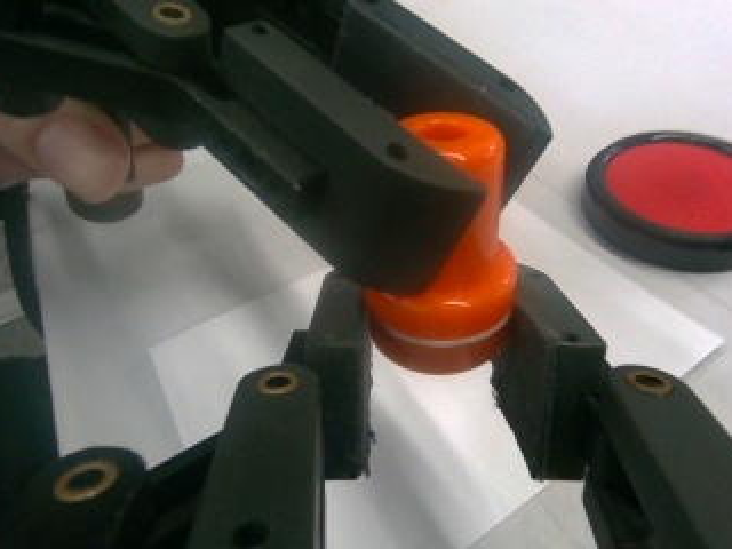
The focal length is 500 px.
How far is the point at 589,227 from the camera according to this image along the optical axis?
7.37 inches

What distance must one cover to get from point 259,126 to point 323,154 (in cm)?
1.2

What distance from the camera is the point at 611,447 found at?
0.208 ft

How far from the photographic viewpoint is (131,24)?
0.073 m

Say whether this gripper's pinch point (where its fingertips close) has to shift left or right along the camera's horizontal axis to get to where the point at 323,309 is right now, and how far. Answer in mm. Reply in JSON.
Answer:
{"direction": "left", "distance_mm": 21}

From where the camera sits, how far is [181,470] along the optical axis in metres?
0.068

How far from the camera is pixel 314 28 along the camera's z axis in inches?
3.98

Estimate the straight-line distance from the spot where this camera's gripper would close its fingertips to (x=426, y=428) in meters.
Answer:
0.048

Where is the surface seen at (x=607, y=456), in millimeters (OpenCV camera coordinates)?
(33, 25, 65)

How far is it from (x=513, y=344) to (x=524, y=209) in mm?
126

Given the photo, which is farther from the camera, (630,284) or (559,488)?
(630,284)

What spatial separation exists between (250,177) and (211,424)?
0.103 m

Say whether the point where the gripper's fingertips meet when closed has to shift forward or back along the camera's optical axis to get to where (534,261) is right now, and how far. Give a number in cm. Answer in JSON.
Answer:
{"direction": "forward", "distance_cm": 6.7}

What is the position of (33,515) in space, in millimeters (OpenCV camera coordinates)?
(-35, 25, 53)

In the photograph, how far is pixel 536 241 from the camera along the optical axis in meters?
0.185

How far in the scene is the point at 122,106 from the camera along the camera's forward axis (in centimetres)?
8.0

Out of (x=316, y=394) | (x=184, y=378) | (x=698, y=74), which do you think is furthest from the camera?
(x=698, y=74)

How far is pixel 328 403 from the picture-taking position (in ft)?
0.245

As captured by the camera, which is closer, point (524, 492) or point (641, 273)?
point (524, 492)

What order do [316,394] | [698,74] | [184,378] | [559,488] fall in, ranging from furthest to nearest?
1. [698,74]
2. [184,378]
3. [559,488]
4. [316,394]

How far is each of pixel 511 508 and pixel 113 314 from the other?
0.152 meters

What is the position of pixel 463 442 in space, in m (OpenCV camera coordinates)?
(0.027, 0.047, 0.138)

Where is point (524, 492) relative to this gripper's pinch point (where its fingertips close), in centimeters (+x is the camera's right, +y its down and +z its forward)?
(2.8, 4.8, 1.5)

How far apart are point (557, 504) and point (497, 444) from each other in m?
0.021

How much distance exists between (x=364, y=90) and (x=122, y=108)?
0.136 feet

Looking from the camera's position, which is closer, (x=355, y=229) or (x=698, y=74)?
(x=355, y=229)

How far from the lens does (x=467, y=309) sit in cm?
8.5
